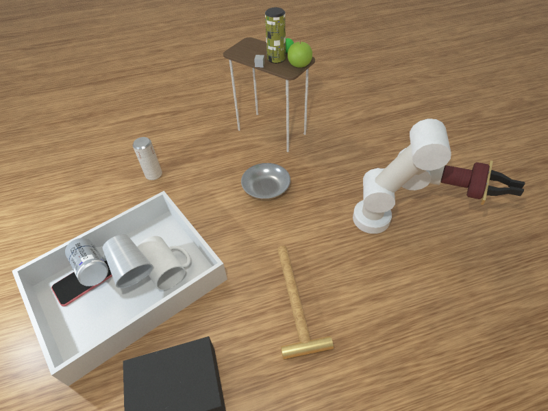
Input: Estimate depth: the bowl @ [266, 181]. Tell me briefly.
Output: Depth: 116.2 centimeters.
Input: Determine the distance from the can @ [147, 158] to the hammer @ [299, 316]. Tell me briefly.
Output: ~62.9 centimeters
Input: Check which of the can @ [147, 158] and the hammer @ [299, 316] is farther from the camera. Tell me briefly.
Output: Looks like the can.
